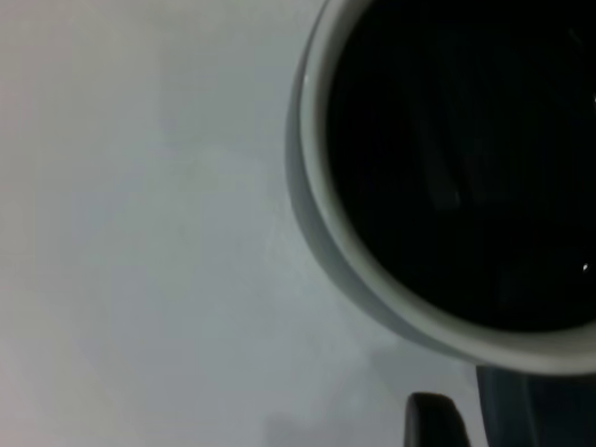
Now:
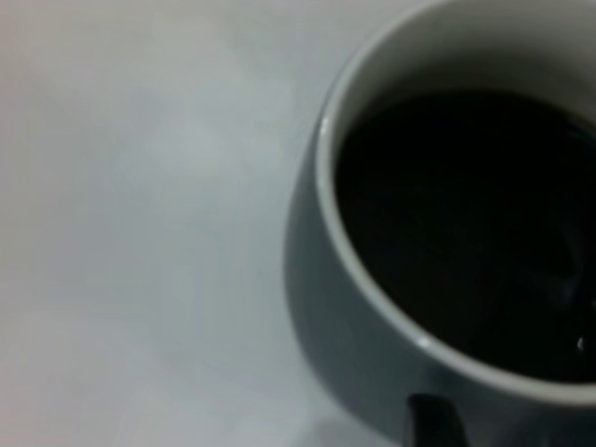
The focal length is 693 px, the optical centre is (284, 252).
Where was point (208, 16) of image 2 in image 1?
out of view
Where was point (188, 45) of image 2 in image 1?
out of view
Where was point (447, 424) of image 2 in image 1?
on the gripper
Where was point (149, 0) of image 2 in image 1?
out of view
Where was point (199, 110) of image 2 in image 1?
out of view
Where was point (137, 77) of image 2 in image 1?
out of view
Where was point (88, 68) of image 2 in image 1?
out of view
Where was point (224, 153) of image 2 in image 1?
out of view
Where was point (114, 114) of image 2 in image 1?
out of view
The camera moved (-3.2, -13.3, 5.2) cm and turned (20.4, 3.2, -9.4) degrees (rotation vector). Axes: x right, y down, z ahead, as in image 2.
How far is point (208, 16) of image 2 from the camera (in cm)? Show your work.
Match in image 1: out of view, so can't triangulate
Estimated depth ~ 24.5 cm
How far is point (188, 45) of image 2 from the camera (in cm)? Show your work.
Match in image 1: out of view, so can't triangulate
Estimated depth ~ 24.1 cm
